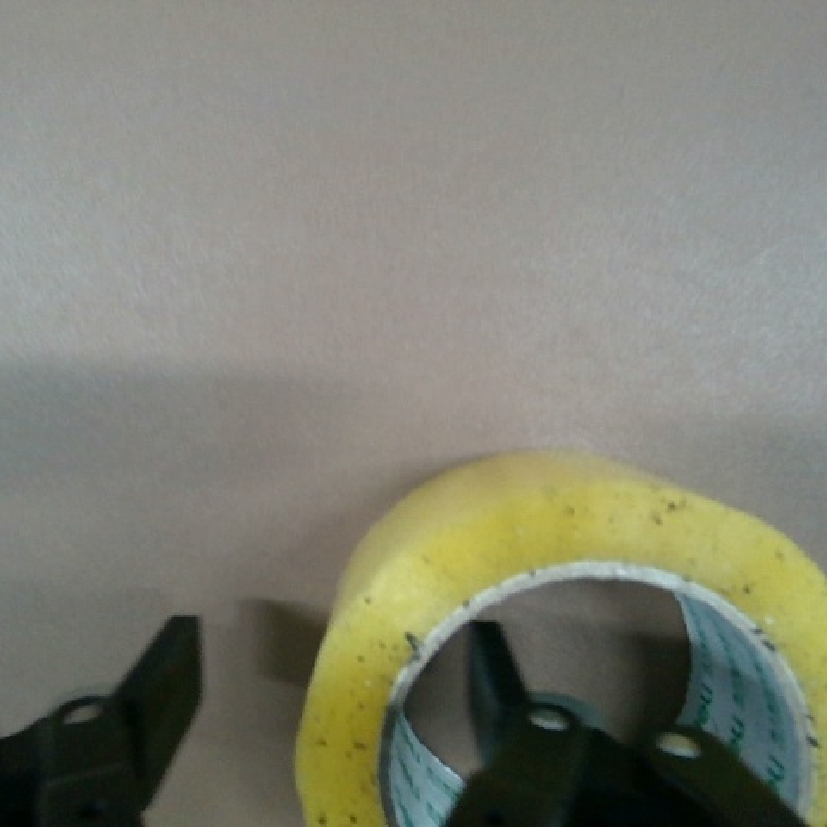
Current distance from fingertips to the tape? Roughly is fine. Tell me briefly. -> Estimated at 97 mm.
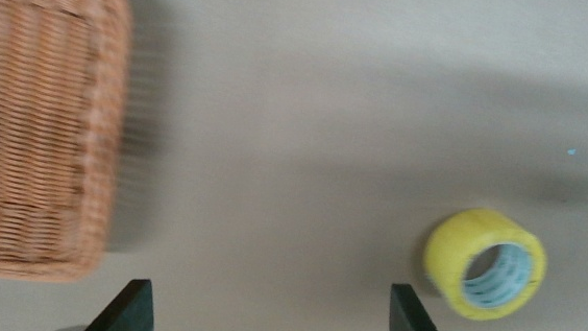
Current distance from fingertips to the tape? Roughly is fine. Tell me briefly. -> Estimated at 365 mm.
